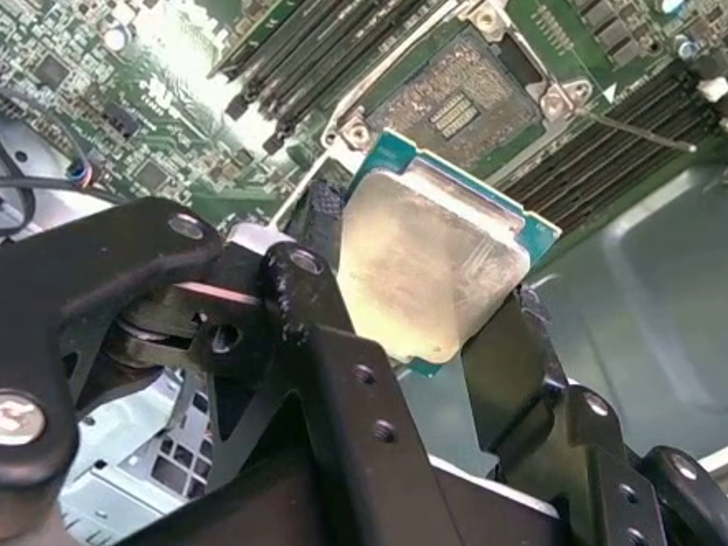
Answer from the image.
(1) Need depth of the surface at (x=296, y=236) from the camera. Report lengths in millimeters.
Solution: 138 mm
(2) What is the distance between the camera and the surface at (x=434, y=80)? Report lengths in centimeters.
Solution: 27.8 cm
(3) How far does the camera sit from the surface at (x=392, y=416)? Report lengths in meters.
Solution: 0.081 m
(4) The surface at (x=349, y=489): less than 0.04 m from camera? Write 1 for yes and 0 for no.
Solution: 0
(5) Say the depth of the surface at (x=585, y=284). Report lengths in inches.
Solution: 11.8 in
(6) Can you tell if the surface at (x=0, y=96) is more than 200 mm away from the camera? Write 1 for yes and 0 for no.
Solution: 1
